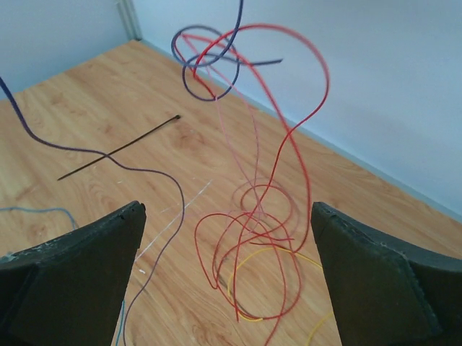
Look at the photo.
Is the thin white scrap at column 209, row 183 beyond where the jaws end up after a 50 cm advance along their pointing direction?
Answer: nope
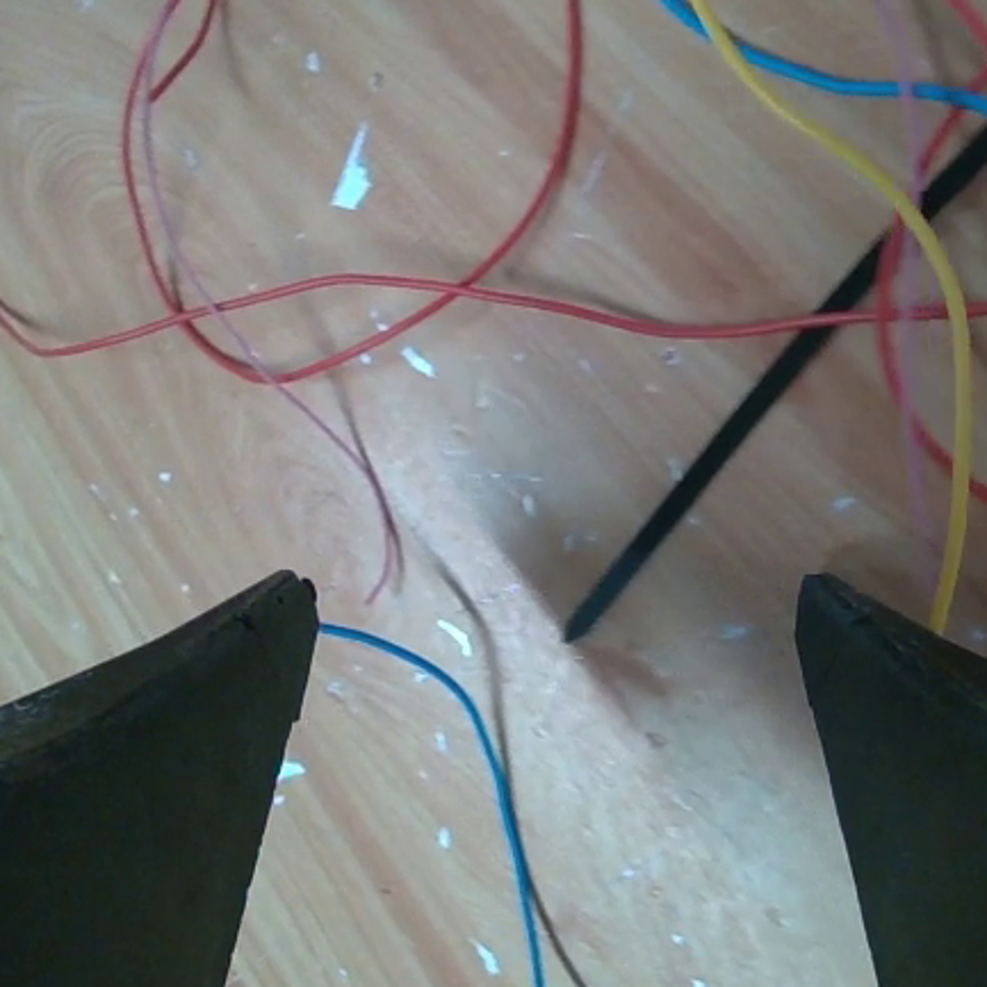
Is the thin white scrap at column 349, row 192 beyond where the jaws end up after a 20 cm advance along their pointing direction?
Answer: nope
